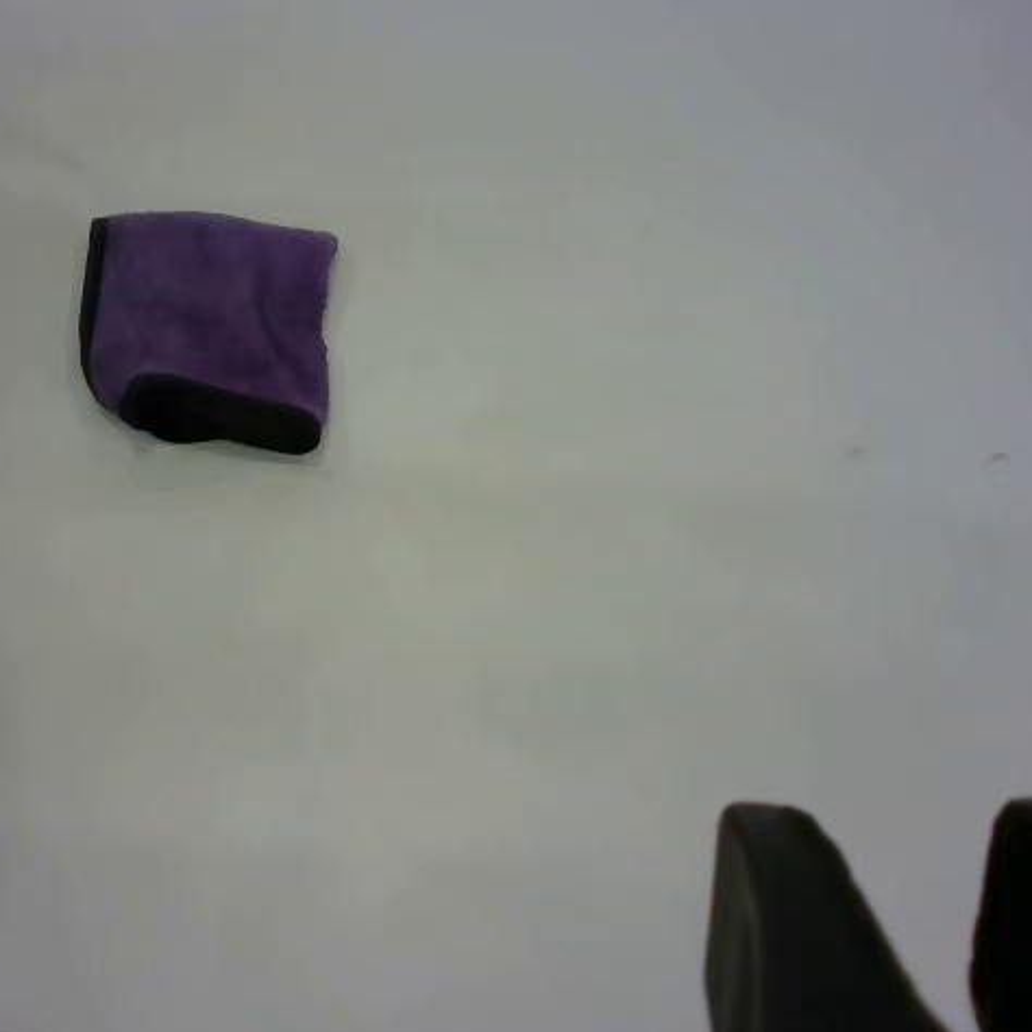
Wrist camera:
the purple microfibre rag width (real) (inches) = 4
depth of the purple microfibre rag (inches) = 23
